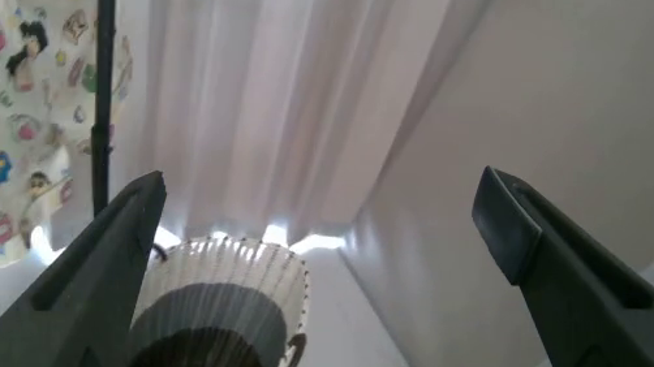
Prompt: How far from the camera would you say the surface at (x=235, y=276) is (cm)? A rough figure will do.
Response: It's 87cm away.

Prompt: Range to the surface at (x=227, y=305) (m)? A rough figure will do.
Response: The depth is 0.90m.

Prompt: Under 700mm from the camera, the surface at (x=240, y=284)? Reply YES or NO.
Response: NO

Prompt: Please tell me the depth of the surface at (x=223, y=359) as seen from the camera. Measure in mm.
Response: Estimated at 954mm.

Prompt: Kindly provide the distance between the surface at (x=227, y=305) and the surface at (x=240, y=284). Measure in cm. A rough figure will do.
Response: Estimated: 6cm.

